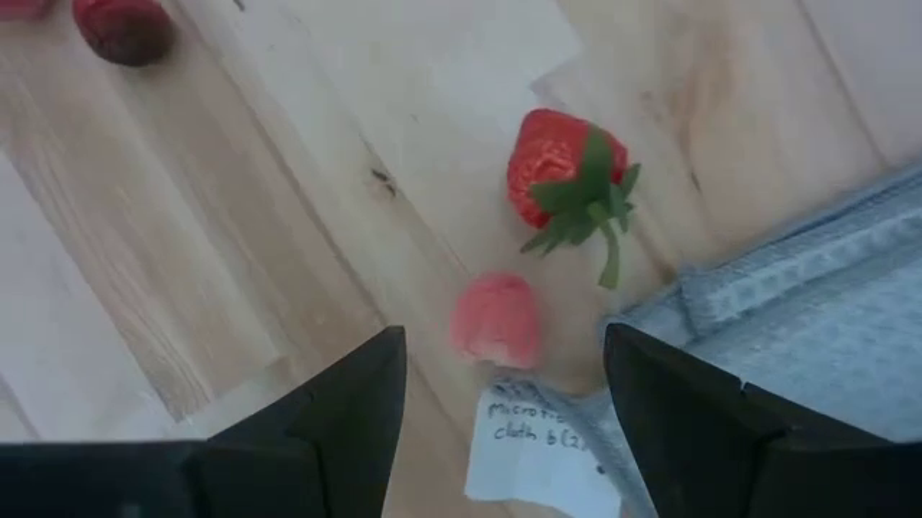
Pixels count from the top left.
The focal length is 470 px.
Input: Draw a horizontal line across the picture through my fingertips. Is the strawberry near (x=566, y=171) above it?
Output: yes
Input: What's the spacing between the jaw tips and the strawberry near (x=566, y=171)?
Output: 1.8 inches
